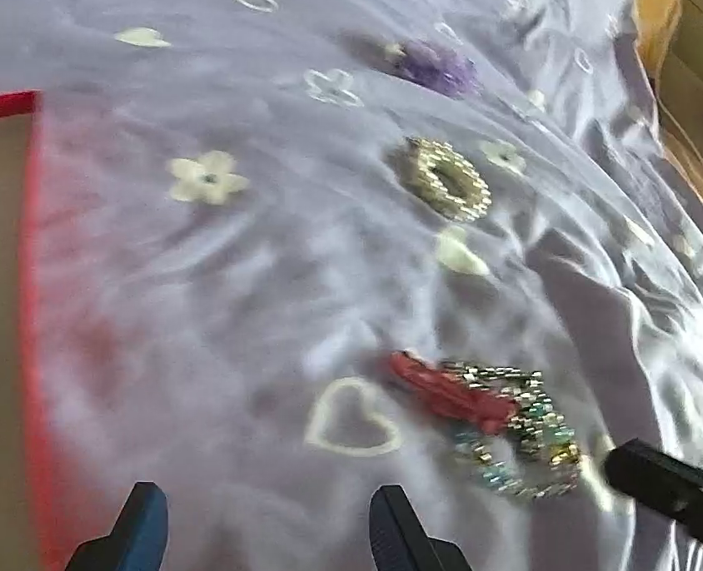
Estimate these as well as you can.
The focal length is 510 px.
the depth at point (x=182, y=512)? about 14.9 cm
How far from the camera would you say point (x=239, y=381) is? about 19.3 cm
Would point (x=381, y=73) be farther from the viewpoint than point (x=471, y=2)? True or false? false
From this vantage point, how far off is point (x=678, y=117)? about 102.4 cm
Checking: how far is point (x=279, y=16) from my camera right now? about 40.9 cm
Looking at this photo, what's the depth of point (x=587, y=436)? about 23.3 cm
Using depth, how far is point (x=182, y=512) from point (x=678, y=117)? about 132.5 cm
